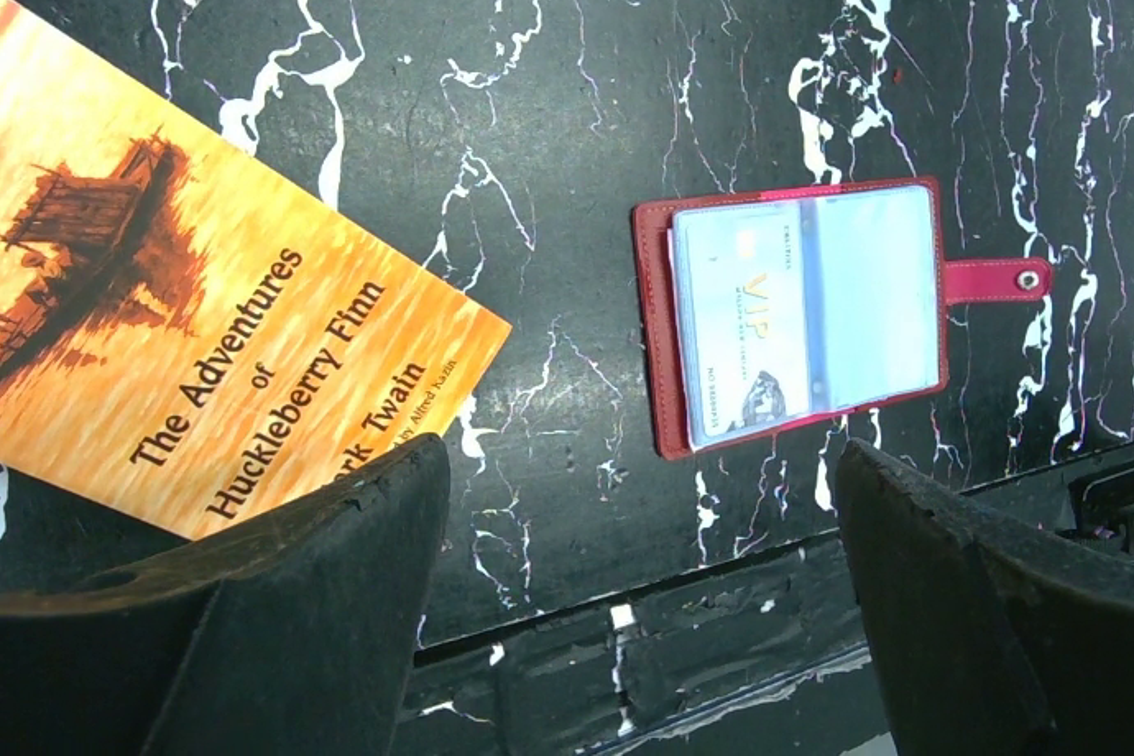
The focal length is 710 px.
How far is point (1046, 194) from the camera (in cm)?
37.8
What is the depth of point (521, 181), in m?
0.256
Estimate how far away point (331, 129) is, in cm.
22.7
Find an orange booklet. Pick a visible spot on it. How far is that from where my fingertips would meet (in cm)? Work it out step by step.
Where the fingertips would meet: pixel (639, 453), depth ≈ 14.9 cm
Orange booklet: pixel (181, 296), depth ≈ 19.9 cm
Ahead = object depth - fingertip depth = 19.9 - 14.9 = 5.0 cm
Right of the fingertips ≈ -13.0 cm
Down from the fingertips ≈ -3.8 cm
Straight-line distance = sqrt(ahead^2 + right^2 + down^2) = sqrt(5.0^2 + (-13.0)^2 + (-3.8)^2) = 14.4 cm
